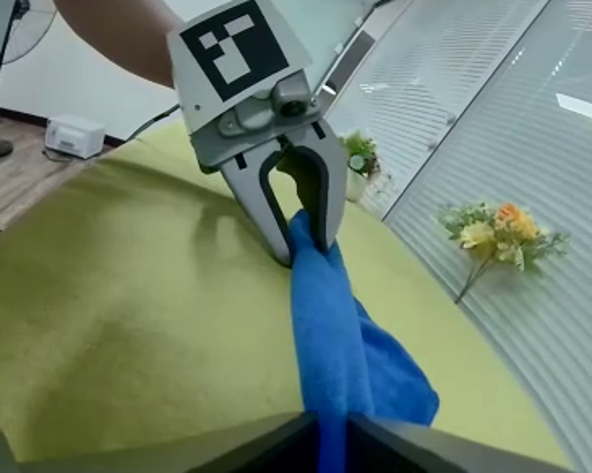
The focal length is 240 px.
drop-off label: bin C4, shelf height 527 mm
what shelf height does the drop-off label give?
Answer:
527 mm
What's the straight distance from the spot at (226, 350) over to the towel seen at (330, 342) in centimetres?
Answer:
6.0
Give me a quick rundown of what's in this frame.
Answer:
A grey gripper with a black-and-white marker on top is pinching a blue cloth above a yellow-green surface. The tips of the camera's own gripper are at the bottom edge, also at the cloth. Flowers and a potted plant are on the right by a pale slatted backdrop, and there's a white box-like item on the floor at left.
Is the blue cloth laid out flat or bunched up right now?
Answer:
Bunched up and hanging in folds.
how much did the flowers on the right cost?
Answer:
Can't tell from the photo.
